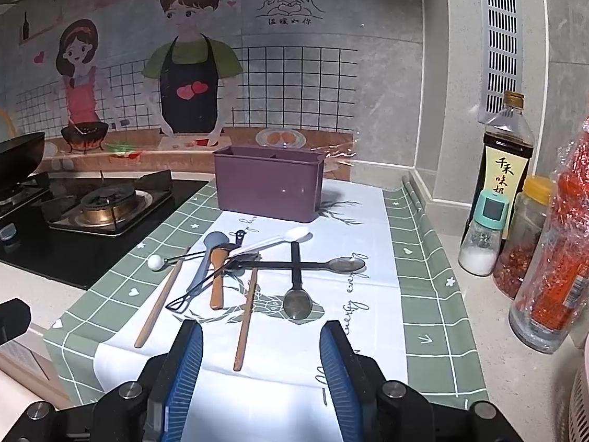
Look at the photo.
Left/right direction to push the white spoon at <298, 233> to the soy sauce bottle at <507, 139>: right.
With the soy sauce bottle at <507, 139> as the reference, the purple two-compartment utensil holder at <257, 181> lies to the left in the picture.
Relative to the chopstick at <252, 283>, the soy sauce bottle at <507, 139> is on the right in the image.
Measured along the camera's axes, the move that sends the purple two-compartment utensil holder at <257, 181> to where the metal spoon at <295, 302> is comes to 0.045 m to the right, 0.173 m down and 0.175 m back.
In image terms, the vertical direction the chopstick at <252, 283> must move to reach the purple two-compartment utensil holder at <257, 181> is up.
